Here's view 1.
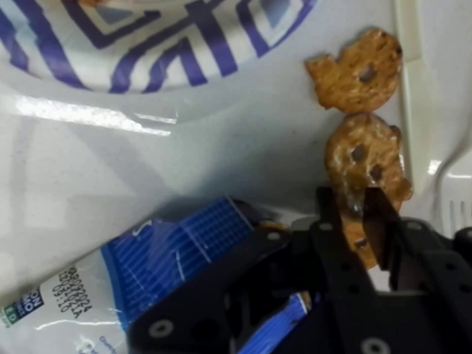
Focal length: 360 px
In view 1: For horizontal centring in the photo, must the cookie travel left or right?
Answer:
Left
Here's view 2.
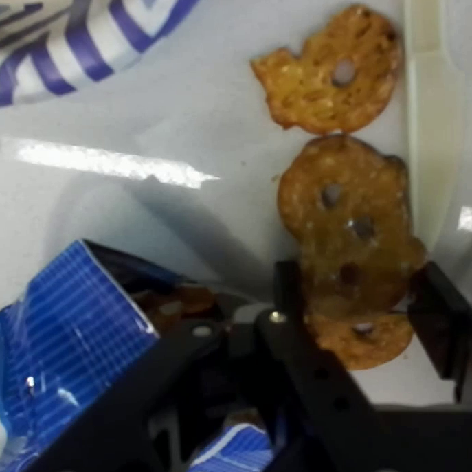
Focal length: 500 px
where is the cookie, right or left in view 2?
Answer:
Right
